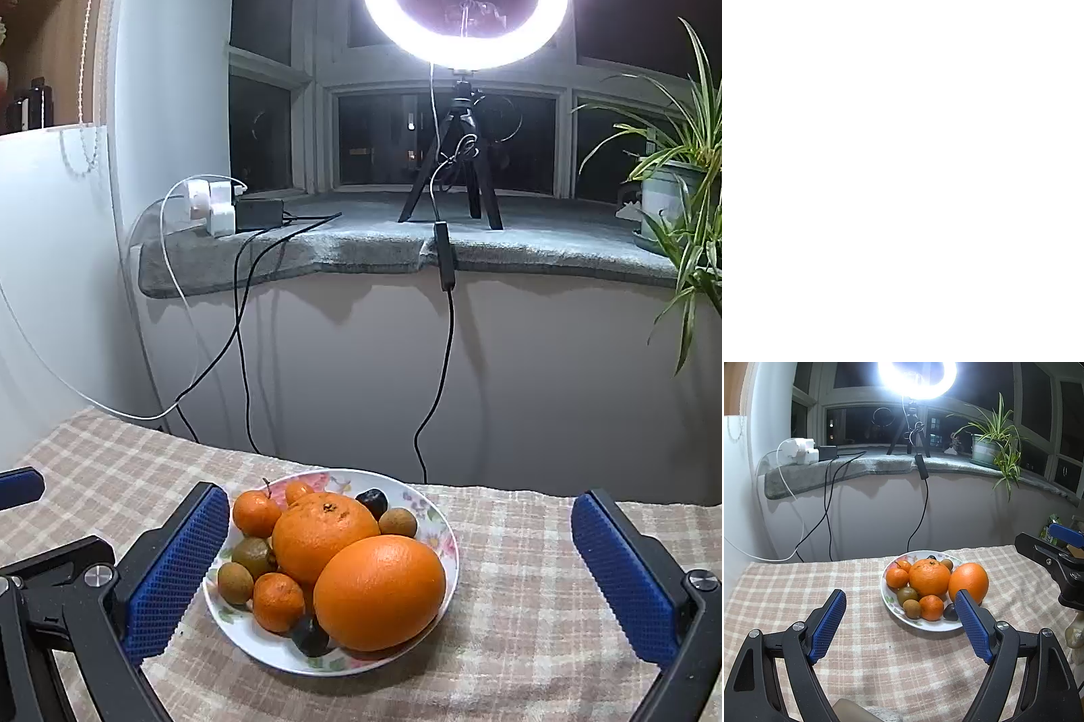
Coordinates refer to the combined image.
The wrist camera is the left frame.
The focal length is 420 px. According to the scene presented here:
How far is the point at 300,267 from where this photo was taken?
45.5 cm

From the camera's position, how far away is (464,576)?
0.268 metres

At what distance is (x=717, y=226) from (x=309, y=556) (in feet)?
1.308

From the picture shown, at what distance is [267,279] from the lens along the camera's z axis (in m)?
0.490

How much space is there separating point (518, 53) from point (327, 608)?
0.577m

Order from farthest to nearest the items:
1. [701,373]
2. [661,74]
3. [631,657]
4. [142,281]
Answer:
[661,74] → [142,281] → [701,373] → [631,657]

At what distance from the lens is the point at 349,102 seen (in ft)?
3.487

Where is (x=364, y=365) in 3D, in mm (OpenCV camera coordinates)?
(4, 6, 505)

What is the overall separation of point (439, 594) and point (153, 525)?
10.32 inches

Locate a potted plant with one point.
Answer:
[691, 181]

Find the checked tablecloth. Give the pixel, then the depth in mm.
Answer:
[563, 652], 195 mm

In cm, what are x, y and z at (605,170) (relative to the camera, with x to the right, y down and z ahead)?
(63.7, -51.8, 88.2)

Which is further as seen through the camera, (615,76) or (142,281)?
(615,76)

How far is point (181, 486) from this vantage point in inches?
14.36

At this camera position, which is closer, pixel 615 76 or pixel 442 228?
pixel 442 228

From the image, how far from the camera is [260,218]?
1.669ft

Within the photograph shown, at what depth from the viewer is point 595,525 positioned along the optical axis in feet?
0.290

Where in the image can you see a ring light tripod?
[450,142]

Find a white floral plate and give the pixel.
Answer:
[434,519]

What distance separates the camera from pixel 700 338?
348mm

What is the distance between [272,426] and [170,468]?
0.224m
